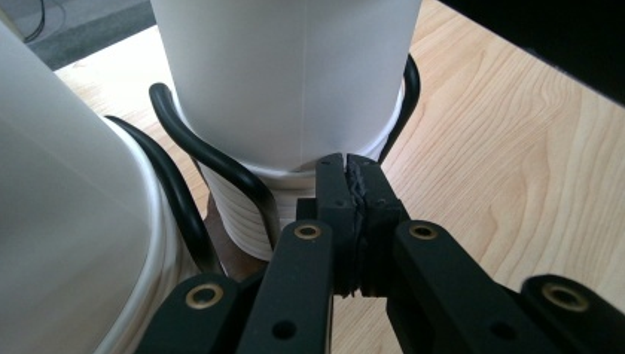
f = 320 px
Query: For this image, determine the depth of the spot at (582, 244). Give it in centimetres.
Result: 24.5 centimetres.
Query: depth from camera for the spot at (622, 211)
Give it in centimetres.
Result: 26.4 centimetres.
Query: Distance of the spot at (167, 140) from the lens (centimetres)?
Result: 25.7 centimetres.
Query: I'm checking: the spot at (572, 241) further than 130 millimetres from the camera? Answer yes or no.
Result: Yes.
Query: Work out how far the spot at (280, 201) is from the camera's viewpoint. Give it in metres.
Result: 0.121 metres.
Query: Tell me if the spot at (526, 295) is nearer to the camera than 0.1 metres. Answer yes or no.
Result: Yes.
